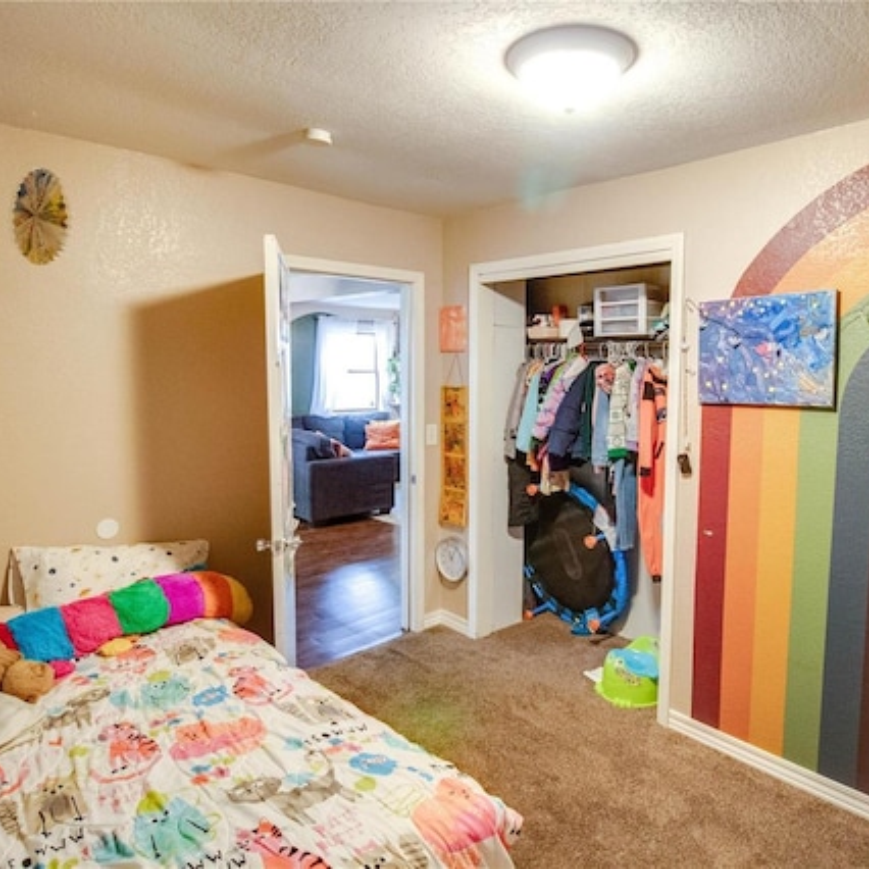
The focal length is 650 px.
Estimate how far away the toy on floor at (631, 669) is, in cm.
292.4
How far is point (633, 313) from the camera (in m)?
3.250
